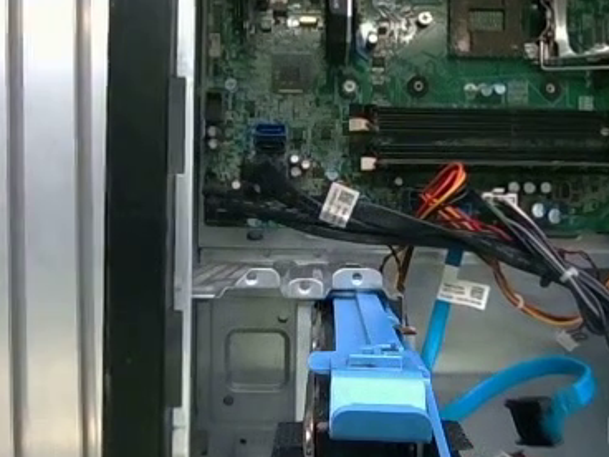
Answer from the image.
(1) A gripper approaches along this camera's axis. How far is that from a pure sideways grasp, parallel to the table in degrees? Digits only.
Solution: 88
